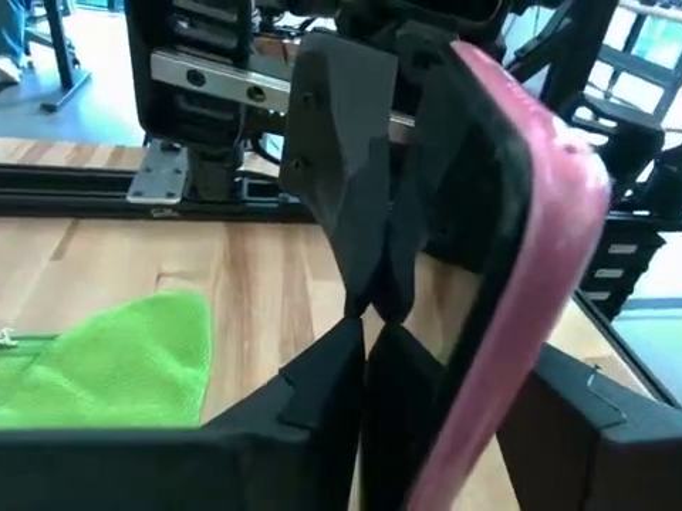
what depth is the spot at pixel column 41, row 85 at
308.6 cm
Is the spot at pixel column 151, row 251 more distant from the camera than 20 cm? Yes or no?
Yes
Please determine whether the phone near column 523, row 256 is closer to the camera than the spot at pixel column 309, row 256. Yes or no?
Yes
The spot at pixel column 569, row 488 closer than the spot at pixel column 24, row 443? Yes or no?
No
